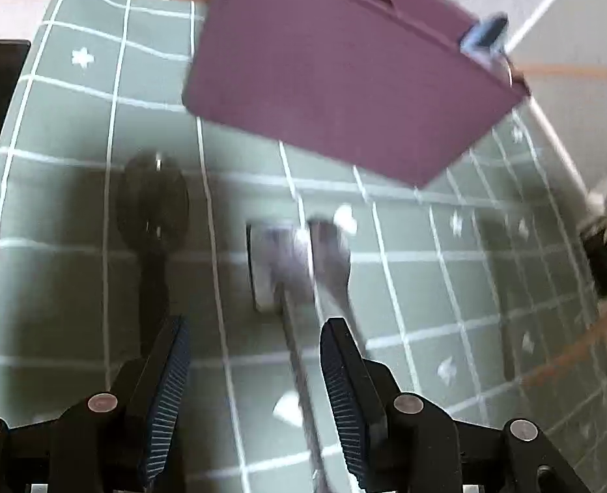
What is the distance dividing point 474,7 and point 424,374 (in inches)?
13.83

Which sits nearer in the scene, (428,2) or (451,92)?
(451,92)

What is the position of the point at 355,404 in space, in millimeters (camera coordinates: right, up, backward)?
(12, -35, -83)

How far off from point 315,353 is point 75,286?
11.0 centimetres

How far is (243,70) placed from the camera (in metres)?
0.186

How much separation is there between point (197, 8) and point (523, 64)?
35.7 cm

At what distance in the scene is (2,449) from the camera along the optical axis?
0.179 ft

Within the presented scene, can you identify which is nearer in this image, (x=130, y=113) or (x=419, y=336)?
(x=130, y=113)

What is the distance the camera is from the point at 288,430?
16.0 cm

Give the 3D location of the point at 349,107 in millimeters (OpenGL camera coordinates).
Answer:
(26, 76, -210)

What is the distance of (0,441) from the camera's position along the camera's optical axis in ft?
0.184

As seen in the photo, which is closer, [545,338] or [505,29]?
[505,29]

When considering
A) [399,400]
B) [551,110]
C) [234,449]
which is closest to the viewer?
[399,400]

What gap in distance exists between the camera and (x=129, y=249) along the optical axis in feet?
0.527

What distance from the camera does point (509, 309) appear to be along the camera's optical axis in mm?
266

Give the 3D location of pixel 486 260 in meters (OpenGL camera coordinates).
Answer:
(0.136, -0.012, -0.277)

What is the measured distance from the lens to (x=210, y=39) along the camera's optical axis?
173 mm

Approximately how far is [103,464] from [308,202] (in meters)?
0.178

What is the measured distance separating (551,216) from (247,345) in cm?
32.1

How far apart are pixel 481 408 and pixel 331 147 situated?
18.4cm

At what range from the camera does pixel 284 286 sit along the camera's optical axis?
19.0cm

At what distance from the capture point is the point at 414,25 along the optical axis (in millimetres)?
164

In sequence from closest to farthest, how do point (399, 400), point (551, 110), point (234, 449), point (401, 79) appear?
point (399, 400)
point (234, 449)
point (401, 79)
point (551, 110)
